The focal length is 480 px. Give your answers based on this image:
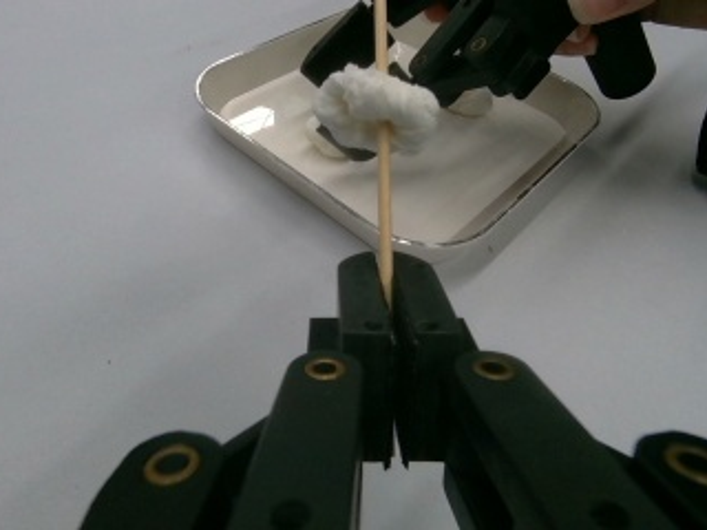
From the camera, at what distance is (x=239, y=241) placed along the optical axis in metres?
0.182

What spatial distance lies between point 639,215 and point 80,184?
0.239 m

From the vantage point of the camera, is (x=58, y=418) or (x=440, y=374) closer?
(x=440, y=374)

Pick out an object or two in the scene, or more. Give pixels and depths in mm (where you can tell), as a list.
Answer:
- thin wooden skewer [383,166]
- shallow white tray [244,109]: 232 mm

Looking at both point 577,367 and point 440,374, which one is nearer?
point 440,374

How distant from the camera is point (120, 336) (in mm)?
152

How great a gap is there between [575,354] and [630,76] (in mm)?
132

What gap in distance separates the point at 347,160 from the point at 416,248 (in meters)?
0.069

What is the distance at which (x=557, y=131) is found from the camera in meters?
0.244

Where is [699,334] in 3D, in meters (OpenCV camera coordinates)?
(0.123, 0.025, 0.176)

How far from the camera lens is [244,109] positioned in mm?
232

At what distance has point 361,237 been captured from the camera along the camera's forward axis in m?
0.184

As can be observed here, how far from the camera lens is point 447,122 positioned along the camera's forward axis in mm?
240

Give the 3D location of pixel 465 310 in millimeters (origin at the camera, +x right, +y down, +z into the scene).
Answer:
(39, 16, 173)

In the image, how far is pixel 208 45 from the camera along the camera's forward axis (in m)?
0.270

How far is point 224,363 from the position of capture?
0.150m

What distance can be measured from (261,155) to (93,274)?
3.05 inches

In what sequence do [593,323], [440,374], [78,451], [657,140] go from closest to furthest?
[440,374], [78,451], [593,323], [657,140]
